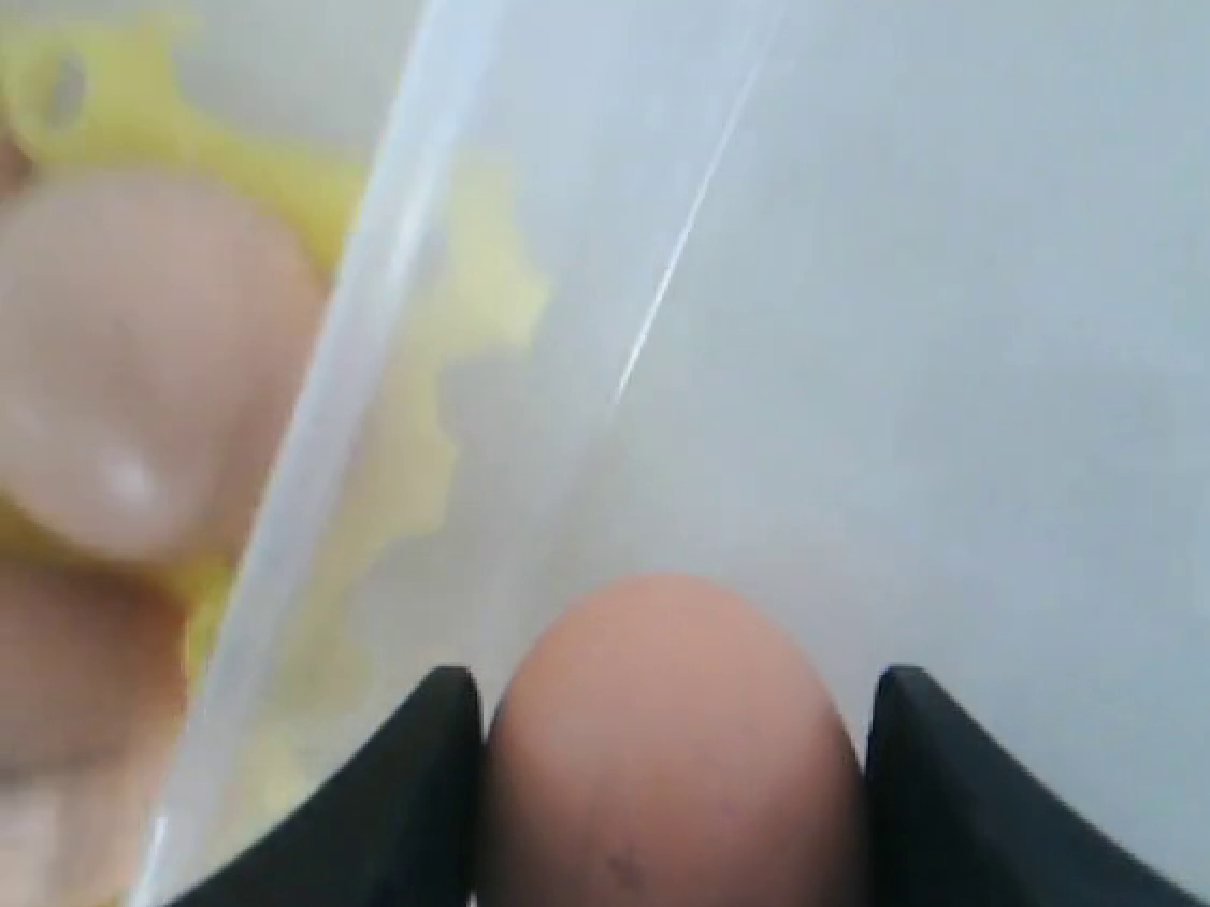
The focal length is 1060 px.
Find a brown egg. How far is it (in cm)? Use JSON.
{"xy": [675, 856], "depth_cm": 9.3}
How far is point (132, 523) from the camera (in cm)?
12.4
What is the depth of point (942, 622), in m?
0.149
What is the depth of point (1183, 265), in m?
0.136
